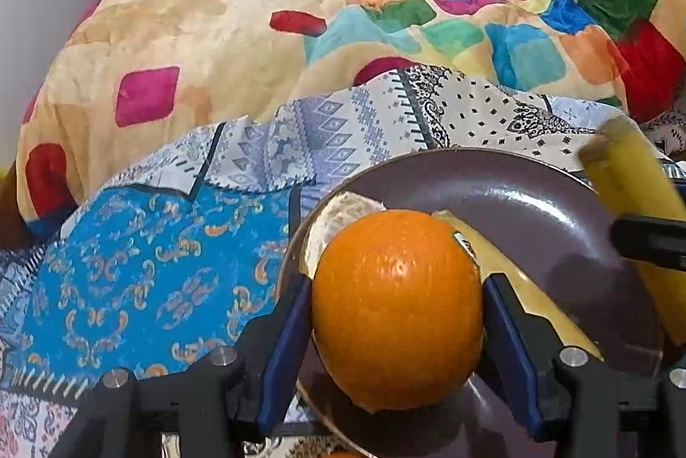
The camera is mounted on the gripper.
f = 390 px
To keep a napkin apart from the brown plate located at 539,213, which side of the photo, right or left, should it be placed on? left
Someone directly behind the camera, looking where it looks, wants to face the brown plate located at 539,213. Should they turn left or right? right
